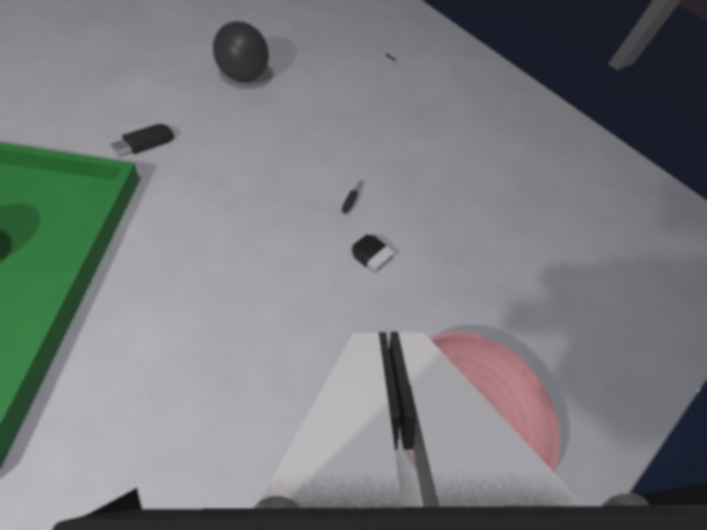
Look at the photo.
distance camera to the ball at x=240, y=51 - 39.8 centimeters.
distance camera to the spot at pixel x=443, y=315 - 31.4 centimeters.
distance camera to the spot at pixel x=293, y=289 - 30.2 centimeters.
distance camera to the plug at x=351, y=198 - 35.8 centimeters.
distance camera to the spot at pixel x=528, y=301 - 33.8 centimeters.
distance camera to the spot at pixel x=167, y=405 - 24.0 centimeters.
